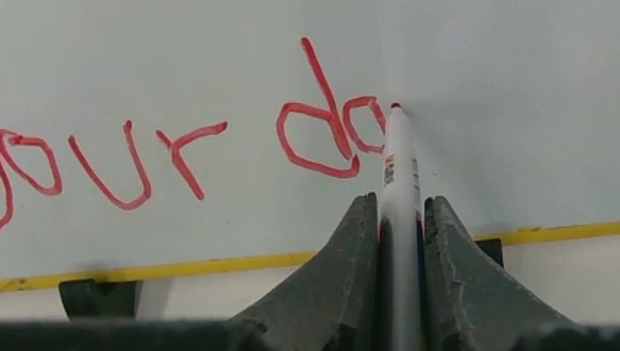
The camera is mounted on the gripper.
- Please report the distance between the lens and the point at x=585, y=315. Give it in centimetres.
- 24.5 cm
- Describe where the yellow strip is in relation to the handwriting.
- The yellow strip is below the handwriting.
- Identify the one closer to the camera: the white-barrelled red marker @ x=397, y=168 or the point at x=218, y=100.
- The white-barrelled red marker @ x=397, y=168
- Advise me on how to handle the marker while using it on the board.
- Hold it firmly by the barrel and keep only light, steady pressure on the tip so it doesn't get crushed.
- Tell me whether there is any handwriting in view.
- Yes, there is.
